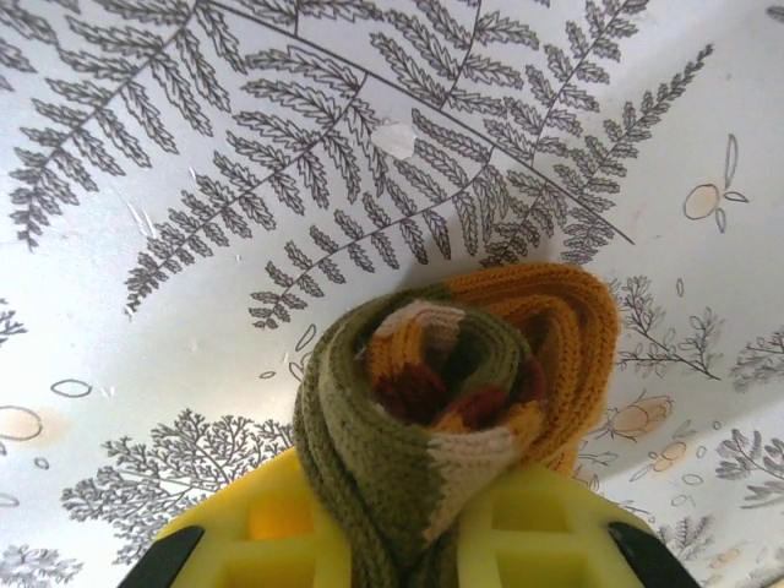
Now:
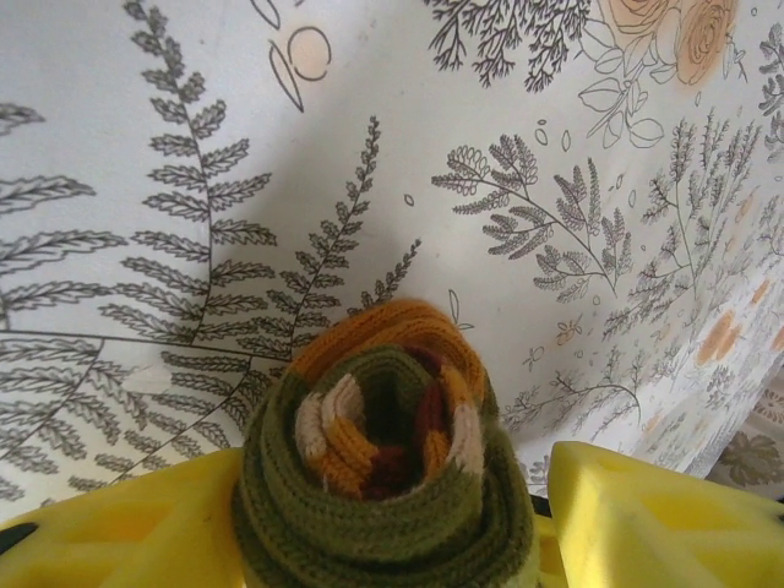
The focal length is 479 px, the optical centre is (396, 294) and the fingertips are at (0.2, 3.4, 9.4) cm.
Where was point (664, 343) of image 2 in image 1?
out of view
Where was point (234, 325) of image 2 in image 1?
[485, 99]
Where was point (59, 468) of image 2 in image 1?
[305, 211]
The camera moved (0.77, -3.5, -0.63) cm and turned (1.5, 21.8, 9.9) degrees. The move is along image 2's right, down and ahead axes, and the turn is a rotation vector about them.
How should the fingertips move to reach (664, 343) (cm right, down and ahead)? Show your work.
In image 1: out of view, so can't triangulate
Estimated depth ≈ 23.9 cm
Right of the camera = (x - centre x) × depth / focal length = (664 - 396) × 23.9 / 479 = 13.4 cm
Down from the camera = (y - centre y) × depth / focal length = (343 - 294) × 23.9 / 479 = 2.4 cm
From the fingertips = (right, down, depth) - fingertips = (13.4, 2.4, 23.9) - (0.2, 3.4, 9.4) = (13.2, -1.0, 14.5) cm
Between the fingers? no
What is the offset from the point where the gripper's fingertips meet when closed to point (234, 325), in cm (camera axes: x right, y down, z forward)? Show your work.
In image 1: (485, 99)
Lens distortion: small
With the camera's turn undone = (485, 99) rotated by (-1.5, -21.8, -9.9) degrees = (267, 114)
Parallax in y = 114 - 325 = -211 px
Pixels from centre = 114 - 294 = -180 px
Depth = (focal length × move down - pixels from centre × move ahead) / parallax = (479 × (-3.5) - (-180) × (-0.63)) / (-211) = (-1676.5 - 113.4) / (-211) = -1789.9 / (-211) = 8.5 cm
Right of the camera = (x - centre x) × depth / focal length = (234 - 396) × 8.5 / 479 = -2.9 cm
Down from the camera = (y - centre y) × depth / focal length = (325 - 294) × 8.5 / 479 = 0.6 cm
From the fingertips = (right, down, depth) - fingertips = (-2.9, 0.6, 8.5) - (0.2, 3.4, 9.4) = (-3.1, -2.8, -0.9) cm
Between the fingers? no
